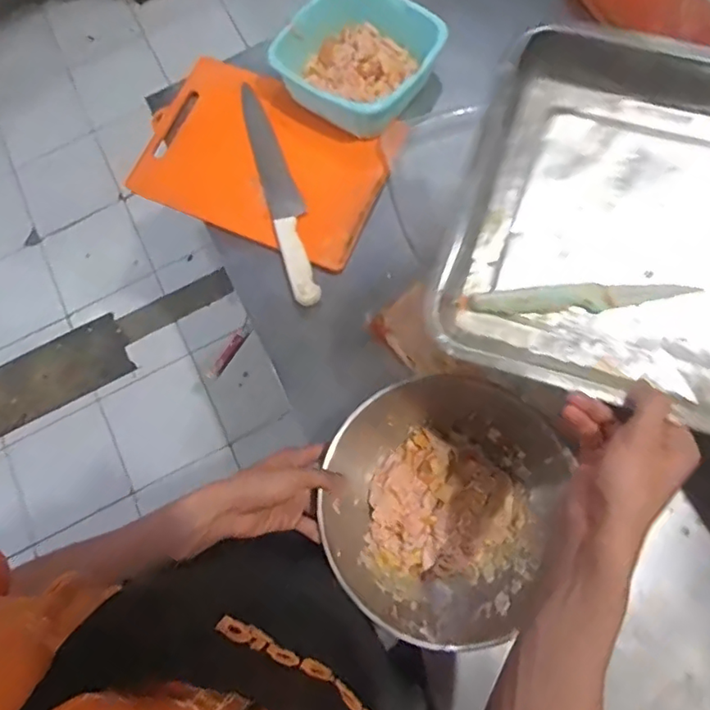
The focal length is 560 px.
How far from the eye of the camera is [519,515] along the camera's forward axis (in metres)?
0.643

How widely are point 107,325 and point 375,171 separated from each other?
1.237 meters

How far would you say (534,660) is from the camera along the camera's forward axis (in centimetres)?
40.6

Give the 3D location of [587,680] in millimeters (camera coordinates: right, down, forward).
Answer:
(162, 227, 389)

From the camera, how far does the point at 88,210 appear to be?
1.839 meters

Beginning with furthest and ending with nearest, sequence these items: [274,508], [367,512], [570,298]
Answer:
[367,512] > [274,508] > [570,298]

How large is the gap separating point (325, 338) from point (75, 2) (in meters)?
1.996

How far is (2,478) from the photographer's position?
1677mm

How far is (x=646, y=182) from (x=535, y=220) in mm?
100

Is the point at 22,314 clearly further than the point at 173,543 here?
Yes

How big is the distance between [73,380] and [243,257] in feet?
3.864

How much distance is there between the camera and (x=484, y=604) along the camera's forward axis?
592 millimetres

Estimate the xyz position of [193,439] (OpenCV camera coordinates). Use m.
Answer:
(-0.467, 0.246, 1.613)

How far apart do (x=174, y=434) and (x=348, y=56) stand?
117.9 centimetres

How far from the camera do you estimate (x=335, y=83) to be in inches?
31.62

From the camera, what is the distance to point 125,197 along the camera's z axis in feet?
5.983

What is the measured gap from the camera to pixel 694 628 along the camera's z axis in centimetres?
61.4

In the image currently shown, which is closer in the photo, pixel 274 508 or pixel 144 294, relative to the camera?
pixel 274 508

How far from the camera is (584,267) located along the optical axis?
0.483m

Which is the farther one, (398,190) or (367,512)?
(398,190)

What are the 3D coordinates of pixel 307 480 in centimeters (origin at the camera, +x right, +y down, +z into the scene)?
(-4.9, 13.0, 57.9)

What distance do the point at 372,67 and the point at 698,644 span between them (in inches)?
32.80

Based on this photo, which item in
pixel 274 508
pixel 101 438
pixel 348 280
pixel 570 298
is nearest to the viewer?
pixel 570 298
